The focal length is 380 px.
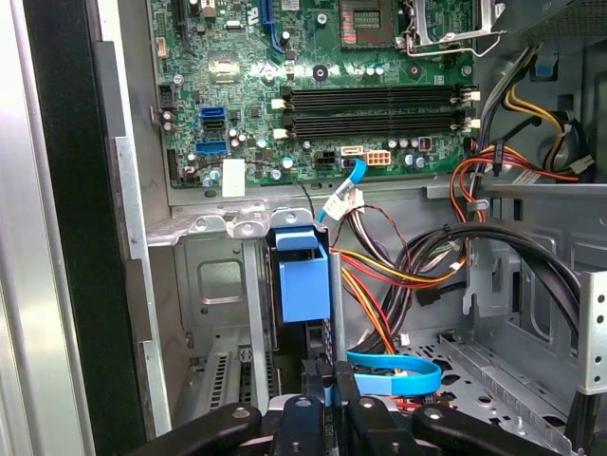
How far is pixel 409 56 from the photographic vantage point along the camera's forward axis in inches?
11.44

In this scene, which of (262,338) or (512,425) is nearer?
(262,338)

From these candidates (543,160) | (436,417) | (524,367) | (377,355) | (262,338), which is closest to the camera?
(436,417)

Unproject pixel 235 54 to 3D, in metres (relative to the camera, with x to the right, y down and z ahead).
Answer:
(-0.050, -0.131, 0.273)

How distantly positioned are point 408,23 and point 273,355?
26.4 centimetres

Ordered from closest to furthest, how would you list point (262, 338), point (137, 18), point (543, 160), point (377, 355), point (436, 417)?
point (436, 417) < point (262, 338) < point (377, 355) < point (137, 18) < point (543, 160)

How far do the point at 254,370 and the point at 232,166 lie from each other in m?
0.122

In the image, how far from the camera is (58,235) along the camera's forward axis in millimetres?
130

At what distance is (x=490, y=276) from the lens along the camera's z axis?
27.9cm

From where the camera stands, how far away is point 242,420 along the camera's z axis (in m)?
0.098

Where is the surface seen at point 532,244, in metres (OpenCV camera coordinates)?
(0.144, 0.007, 0.233)

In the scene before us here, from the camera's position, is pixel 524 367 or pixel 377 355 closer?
pixel 377 355

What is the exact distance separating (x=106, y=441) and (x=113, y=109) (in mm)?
122

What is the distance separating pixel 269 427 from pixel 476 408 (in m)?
0.192

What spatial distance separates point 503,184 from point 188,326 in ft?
0.886

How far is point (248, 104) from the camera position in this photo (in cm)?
27.9

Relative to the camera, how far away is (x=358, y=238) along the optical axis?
29.4 centimetres

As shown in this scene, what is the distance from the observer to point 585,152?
1.052 ft

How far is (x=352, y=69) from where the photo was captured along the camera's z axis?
0.286m

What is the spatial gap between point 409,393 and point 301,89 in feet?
0.709

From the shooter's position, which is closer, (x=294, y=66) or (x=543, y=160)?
(x=294, y=66)

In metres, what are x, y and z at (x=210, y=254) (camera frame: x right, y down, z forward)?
(-0.076, 0.017, 0.305)

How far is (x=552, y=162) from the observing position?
0.296 meters
